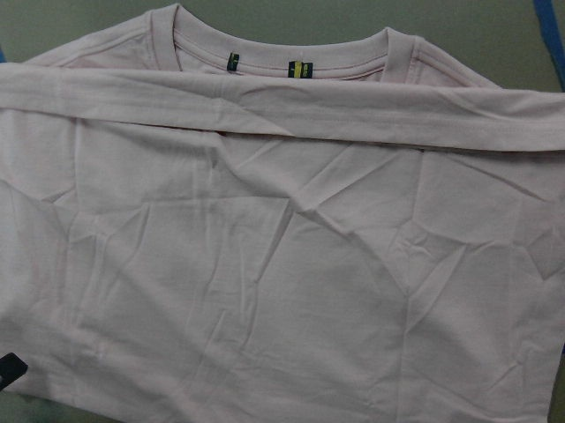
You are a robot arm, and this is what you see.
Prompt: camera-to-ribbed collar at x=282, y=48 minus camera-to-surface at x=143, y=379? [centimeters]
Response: -6.6

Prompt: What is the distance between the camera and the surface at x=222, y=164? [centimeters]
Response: 31.0

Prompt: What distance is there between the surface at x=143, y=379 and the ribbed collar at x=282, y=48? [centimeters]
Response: 29.8

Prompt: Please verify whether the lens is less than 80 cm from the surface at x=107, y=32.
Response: Yes.

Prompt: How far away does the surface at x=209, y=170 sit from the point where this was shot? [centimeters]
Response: 31.3

